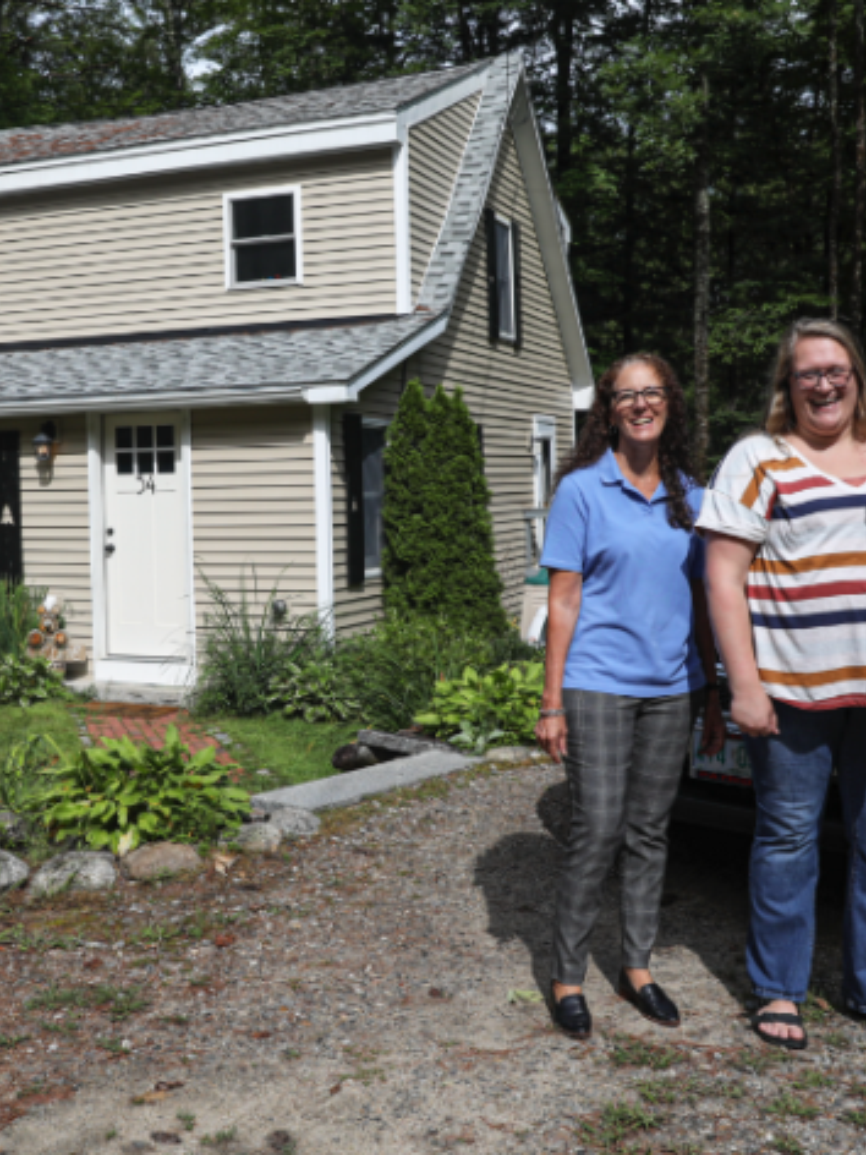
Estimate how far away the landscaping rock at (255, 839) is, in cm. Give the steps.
Opposite edges: (234, 837), (283, 837)
Physical size ≈ 22.3 cm
Size in pixels = 283 - 234 = 49 px
Focal length ≈ 1110 px
Distance = focal length × physical size / size in pixels = 1110 × 22.3 / 49 = 505.2 cm
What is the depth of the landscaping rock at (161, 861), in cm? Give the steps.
Opposite edges: (125, 868), (197, 852)
Physical size ≈ 32.2 cm
Size in pixels = √((197 - 125)² + (868 - 852)²) = 74 px
Distance = focal length × physical size / size in pixels = 1110 × 32.2 / 74 = 483.0 cm
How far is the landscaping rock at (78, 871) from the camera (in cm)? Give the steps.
Opposite edges: (29, 882), (117, 872)
Physical size ≈ 36.9 cm
Size in pixels = √((117 - 29)² + (882 - 872)²) = 89 px
Distance = focal length × physical size / size in pixels = 1110 × 36.9 / 89 = 460.2 cm
